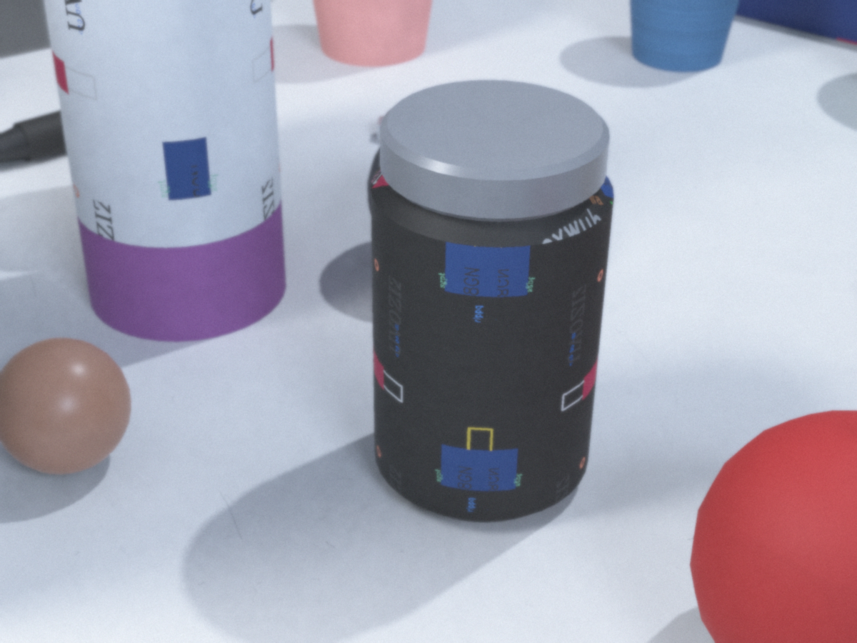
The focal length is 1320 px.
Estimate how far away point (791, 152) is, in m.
0.623
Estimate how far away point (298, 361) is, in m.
0.473
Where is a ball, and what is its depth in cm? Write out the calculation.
Location: (62, 406)
Opposite edges: (65, 338), (65, 473)
Apparent size = 473 - 338 = 135 px
True size: about 4.1 cm
Depth = focal length * true size / apparent size = 1320 * 4.1 / 135 = 40.1 cm
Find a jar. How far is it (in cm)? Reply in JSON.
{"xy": [488, 295], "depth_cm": 35.1}
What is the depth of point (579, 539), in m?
0.396
